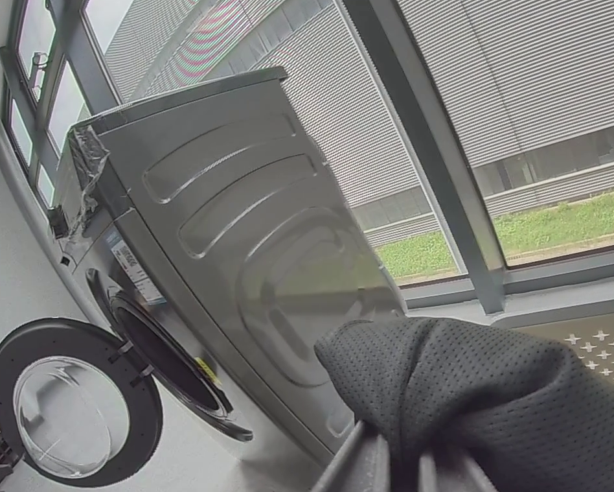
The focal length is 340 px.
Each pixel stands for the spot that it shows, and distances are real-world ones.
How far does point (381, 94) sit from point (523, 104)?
1.315 ft

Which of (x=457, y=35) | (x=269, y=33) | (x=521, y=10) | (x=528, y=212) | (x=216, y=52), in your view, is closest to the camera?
(x=521, y=10)

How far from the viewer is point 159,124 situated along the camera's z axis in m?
0.438

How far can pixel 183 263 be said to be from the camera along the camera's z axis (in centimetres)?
43.5

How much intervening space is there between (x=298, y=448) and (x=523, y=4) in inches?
41.47

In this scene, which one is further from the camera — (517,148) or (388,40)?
(517,148)

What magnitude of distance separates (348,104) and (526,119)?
0.528 metres

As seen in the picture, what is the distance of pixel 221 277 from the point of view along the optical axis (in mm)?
467

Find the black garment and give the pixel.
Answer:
[512,422]

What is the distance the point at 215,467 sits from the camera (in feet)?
3.330

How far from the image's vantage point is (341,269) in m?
0.627

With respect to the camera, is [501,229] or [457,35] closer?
[457,35]

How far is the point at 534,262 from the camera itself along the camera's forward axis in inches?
35.38

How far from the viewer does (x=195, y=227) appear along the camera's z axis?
0.456 m

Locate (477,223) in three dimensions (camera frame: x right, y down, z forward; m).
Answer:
(0.464, -0.060, 0.842)

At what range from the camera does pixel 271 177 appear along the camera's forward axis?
55.9 centimetres

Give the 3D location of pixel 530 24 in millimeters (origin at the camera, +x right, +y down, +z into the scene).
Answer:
(513, -550, 595)

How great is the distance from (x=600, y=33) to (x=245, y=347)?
0.996m
